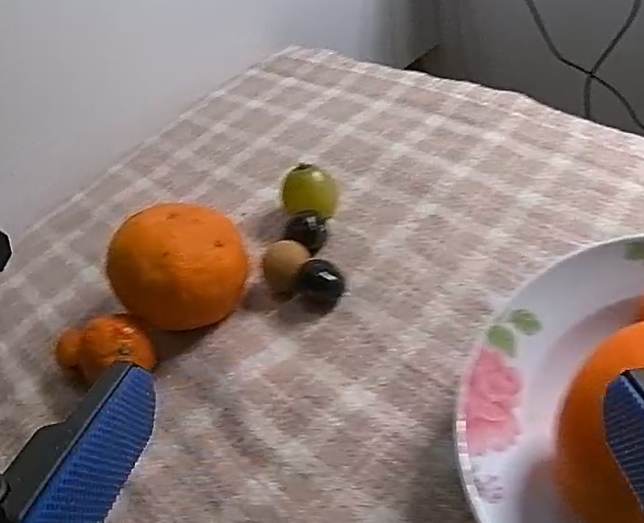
**What is the depth value of the mandarins at x=105, y=344?**
~25.7 cm

**Locate a green grape with one point.**
x=309, y=189

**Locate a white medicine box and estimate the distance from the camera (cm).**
White medicine box not found

**Where in the image do you see a plate, and how far from the camera (in cm)?**
x=500, y=395, 20.2 cm

**Find the brown fruit. Give the pixel, then the depth in cm.**
x=286, y=264, 29.4 cm

